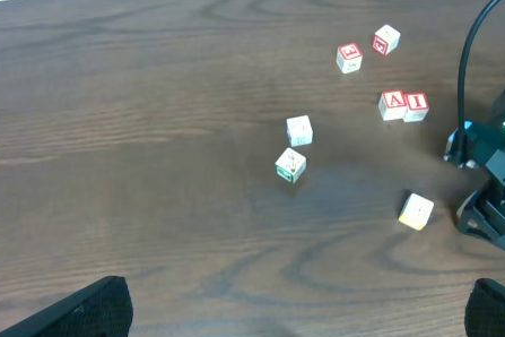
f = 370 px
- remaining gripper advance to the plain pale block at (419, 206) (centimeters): 31.7
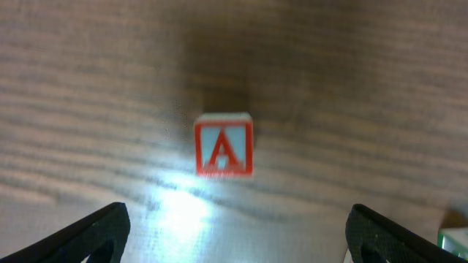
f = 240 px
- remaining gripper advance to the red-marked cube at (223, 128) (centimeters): 3.7
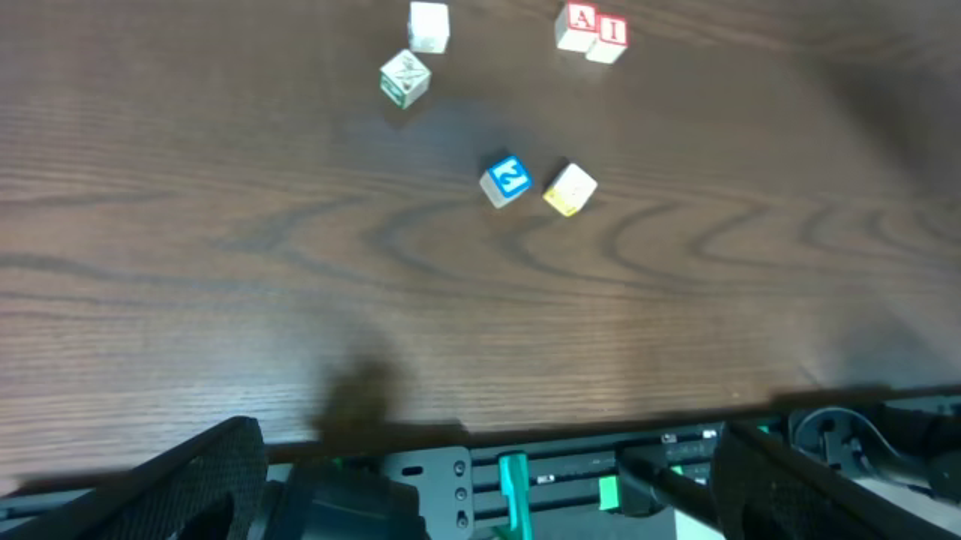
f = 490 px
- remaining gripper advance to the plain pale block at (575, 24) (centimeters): 43.2
